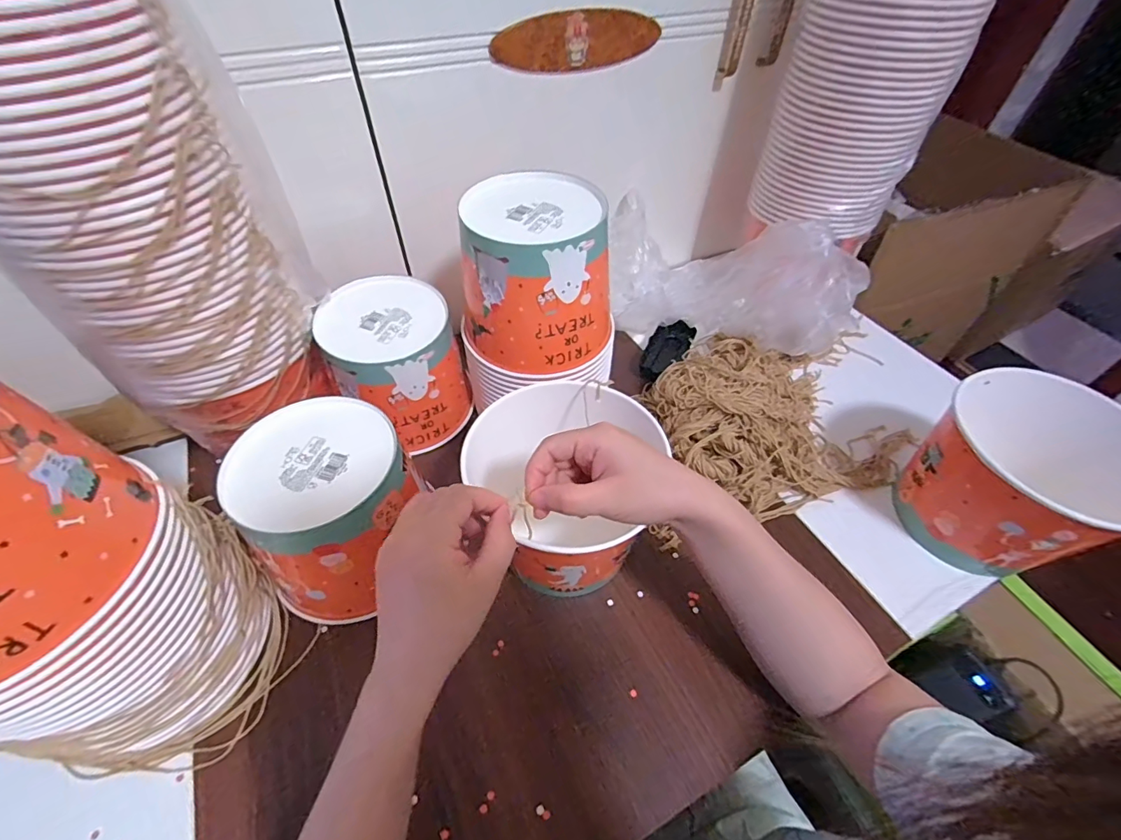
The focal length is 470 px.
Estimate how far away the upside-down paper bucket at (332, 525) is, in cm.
41.7
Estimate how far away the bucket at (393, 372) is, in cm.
52.2
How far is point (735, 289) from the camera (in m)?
0.535
